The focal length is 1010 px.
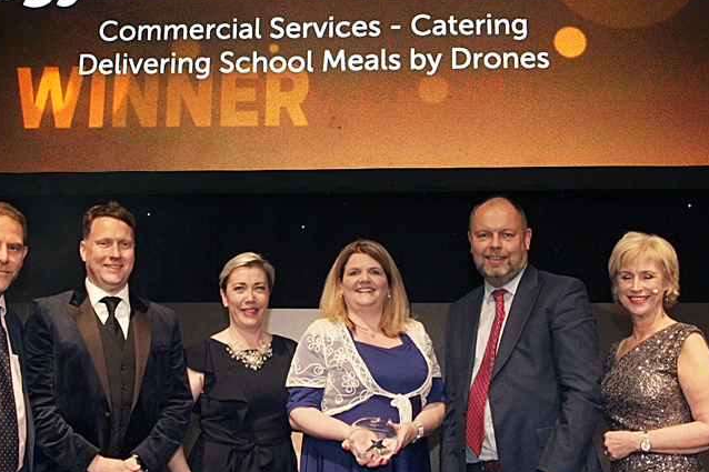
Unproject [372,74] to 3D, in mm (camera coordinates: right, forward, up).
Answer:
(75, 4080, 656)

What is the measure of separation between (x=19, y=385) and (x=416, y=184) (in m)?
1.76

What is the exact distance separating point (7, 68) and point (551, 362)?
8.29 ft

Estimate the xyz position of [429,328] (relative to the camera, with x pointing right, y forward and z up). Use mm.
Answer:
(342, 4614, -418)

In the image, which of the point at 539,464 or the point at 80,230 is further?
the point at 80,230

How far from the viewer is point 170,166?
4.04 metres

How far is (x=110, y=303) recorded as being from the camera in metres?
3.49

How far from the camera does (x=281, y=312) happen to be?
4.76 m

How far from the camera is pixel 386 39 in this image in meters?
4.11

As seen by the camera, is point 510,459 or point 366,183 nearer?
point 510,459

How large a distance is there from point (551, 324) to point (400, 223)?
1.48m

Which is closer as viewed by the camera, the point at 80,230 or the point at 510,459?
the point at 510,459

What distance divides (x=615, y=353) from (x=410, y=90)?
1.33m

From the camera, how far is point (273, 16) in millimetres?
4155

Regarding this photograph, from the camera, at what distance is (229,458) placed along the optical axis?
3440 mm

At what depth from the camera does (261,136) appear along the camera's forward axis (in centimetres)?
406

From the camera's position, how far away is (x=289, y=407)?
3405 mm

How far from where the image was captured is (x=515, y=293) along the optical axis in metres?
3.44

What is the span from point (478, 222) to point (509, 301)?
29cm

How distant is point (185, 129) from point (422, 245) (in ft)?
4.19

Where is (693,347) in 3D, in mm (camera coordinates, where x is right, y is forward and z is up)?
(1087, 3247, -354)
